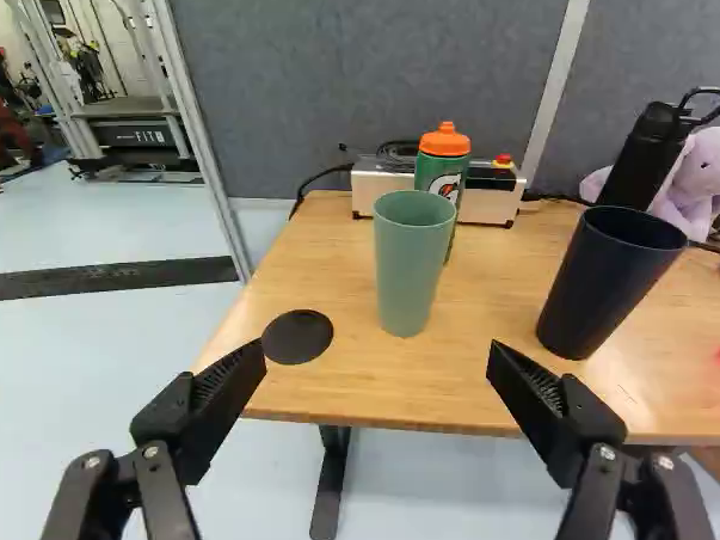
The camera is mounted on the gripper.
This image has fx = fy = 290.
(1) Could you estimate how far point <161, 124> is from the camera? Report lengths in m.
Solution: 2.444
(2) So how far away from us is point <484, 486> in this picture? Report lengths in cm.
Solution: 71.9
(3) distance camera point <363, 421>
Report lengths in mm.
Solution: 288
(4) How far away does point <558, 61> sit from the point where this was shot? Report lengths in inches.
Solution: 23.4
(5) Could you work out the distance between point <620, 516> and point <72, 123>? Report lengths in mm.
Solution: 4079
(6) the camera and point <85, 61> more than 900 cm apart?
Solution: No
